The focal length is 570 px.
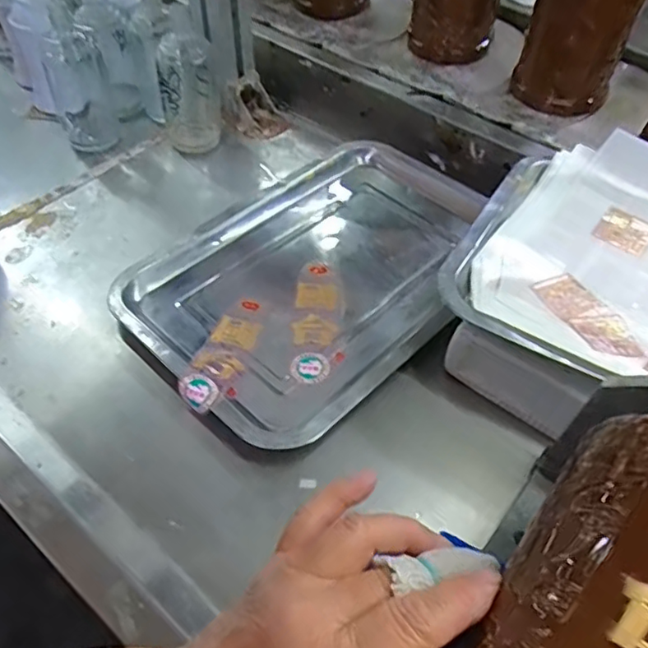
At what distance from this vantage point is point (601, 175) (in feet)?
1.478

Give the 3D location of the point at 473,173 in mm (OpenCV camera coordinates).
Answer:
(139, -141, 551)

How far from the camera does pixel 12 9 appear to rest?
0.523 m

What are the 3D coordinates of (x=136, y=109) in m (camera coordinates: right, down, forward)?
(-0.190, -0.215, 0.580)

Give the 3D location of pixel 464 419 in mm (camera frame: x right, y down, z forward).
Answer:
(95, 66, 394)

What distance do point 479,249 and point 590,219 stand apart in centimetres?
10.1

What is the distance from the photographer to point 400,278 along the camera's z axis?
45.9 cm

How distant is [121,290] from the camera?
0.426 m

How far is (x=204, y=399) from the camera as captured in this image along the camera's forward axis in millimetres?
365

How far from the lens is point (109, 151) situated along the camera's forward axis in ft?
1.826

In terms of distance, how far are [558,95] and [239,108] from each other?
31.0 centimetres

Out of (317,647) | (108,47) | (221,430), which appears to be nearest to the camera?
(317,647)

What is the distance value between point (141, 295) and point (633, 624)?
1.179 feet

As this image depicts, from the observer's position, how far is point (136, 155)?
0.556 m

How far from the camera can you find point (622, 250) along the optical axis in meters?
0.419

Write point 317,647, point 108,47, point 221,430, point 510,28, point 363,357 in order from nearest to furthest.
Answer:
point 317,647 < point 221,430 < point 363,357 < point 108,47 < point 510,28

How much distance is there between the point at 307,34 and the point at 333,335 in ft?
1.286

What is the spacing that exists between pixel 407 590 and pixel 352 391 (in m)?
0.171

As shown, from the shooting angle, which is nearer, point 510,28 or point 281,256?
point 281,256

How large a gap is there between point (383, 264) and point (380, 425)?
145 millimetres

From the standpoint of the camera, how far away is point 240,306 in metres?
0.437

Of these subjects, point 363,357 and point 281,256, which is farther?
point 281,256

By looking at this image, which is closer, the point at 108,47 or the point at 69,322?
the point at 69,322
